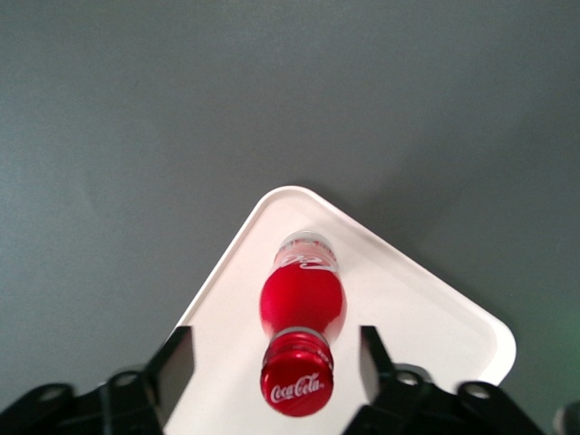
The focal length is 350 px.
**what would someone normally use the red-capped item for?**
holding a soft drink

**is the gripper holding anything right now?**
no, its jaws look open and empty

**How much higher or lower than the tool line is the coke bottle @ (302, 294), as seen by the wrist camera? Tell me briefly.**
0.9 cm up in the wrist view.

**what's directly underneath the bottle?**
a white tray

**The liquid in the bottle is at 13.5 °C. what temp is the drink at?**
13.5 °C

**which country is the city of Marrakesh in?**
Marrakesh is in Morocco.

